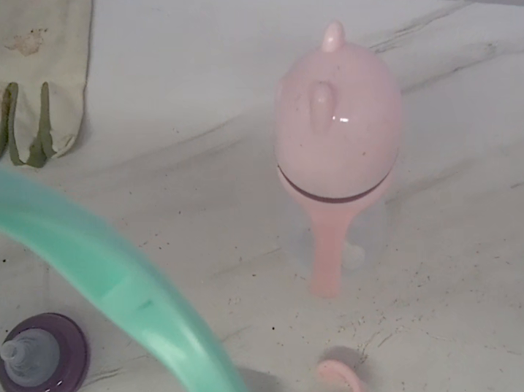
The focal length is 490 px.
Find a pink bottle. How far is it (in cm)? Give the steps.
Pixel: (337, 95)
Endpoints: (338, 22), (338, 290)
Span in the image = 290 − 22 = 268 px
Real span ≈ 13.4 cm
Distance from the camera = focal length × real span / span in the image = 490 × 13.4 / 268 = 24.5 cm
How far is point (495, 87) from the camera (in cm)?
43.6
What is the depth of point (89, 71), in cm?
48.9
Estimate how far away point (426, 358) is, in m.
0.359
